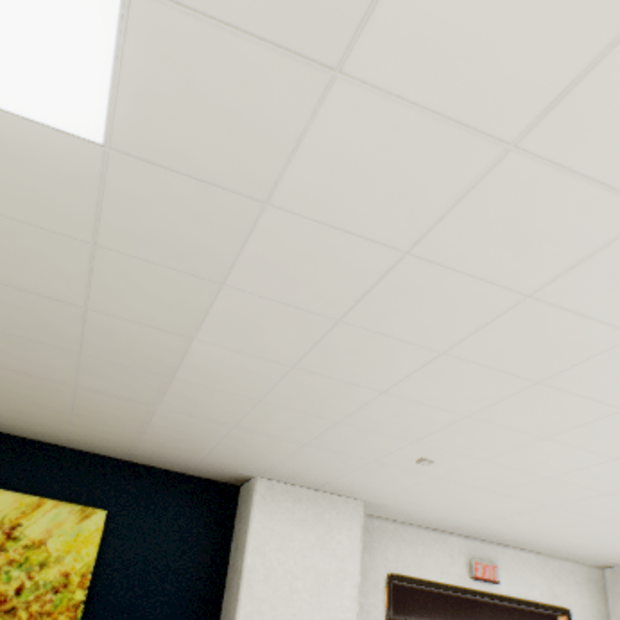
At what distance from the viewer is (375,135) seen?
161 centimetres

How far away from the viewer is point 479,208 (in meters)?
1.81

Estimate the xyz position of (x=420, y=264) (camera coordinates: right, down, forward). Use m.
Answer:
(0.37, -0.14, 2.05)

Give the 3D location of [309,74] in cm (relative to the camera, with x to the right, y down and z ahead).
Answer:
(-1, -56, 147)

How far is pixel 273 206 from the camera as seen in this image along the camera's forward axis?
1.87 meters

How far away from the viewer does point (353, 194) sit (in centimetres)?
180

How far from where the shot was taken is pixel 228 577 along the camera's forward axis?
4375mm

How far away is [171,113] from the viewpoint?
62.7 inches

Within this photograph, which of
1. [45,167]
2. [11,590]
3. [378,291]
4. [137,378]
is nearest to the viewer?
[45,167]

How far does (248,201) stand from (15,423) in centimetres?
317

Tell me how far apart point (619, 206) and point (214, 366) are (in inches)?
72.4

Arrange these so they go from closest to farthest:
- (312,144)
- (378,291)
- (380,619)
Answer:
(312,144) → (378,291) → (380,619)

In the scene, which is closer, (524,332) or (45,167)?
(45,167)

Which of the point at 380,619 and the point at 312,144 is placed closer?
the point at 312,144

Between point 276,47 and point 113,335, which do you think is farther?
point 113,335

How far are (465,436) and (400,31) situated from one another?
247 centimetres

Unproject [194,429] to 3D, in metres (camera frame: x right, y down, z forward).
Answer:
(-0.78, 0.81, 3.70)

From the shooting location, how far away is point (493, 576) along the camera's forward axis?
17.7 ft

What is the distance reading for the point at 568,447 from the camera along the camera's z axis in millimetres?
3310

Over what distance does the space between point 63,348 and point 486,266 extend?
207 cm

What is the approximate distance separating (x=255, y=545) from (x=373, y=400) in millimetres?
1969

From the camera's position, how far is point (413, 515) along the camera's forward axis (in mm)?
5022

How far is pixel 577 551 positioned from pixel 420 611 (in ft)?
5.41
